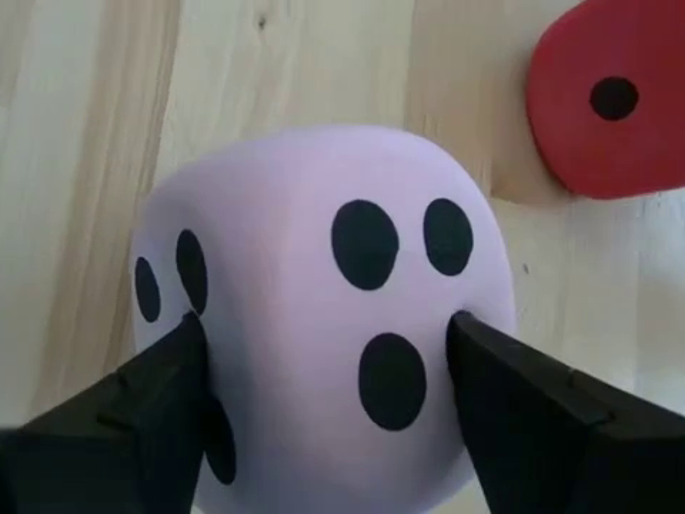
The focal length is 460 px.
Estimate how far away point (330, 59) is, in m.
0.165
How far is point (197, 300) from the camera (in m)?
0.092
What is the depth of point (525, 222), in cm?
19.2
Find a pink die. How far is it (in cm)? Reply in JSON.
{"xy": [317, 236], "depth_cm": 8.3}
